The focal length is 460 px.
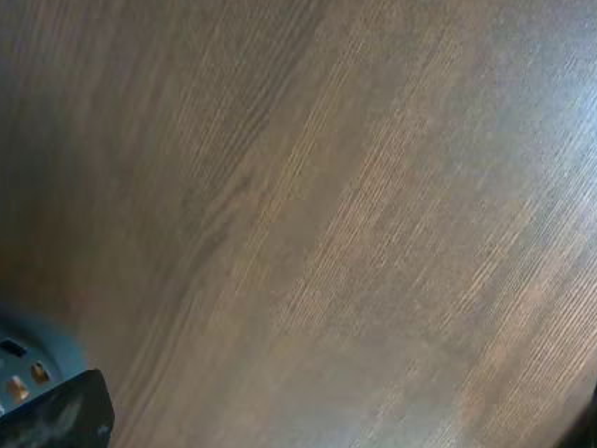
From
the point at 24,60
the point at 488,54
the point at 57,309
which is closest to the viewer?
the point at 488,54

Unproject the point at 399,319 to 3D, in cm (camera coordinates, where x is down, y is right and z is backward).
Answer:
(7.4, 7.8, -34.9)

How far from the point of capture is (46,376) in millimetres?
387

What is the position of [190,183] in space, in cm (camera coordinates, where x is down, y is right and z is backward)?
(-3.1, -8.0, -36.4)

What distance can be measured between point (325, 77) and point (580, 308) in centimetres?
24.8

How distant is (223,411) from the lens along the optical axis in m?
0.409

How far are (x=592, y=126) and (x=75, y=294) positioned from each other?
0.423 meters

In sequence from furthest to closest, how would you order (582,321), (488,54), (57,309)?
(57,309) → (582,321) → (488,54)

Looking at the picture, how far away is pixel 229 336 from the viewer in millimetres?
389

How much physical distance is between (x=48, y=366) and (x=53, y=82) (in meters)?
0.224

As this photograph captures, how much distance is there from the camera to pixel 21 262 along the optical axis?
0.420 m

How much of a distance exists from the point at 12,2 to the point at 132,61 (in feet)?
0.329

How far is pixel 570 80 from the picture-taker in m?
0.280

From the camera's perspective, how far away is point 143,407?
42.8 centimetres

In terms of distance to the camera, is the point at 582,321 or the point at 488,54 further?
the point at 582,321

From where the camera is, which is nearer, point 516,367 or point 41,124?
point 516,367

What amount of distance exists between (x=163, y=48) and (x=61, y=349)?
0.878ft

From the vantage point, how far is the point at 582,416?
0.084m

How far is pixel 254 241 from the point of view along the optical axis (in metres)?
0.363

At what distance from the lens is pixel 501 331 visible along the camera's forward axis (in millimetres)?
331

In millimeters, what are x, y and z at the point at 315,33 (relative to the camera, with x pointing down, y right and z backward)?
(-130, 13, -315)

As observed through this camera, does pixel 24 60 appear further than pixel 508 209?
Yes

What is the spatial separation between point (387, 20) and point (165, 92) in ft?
0.554
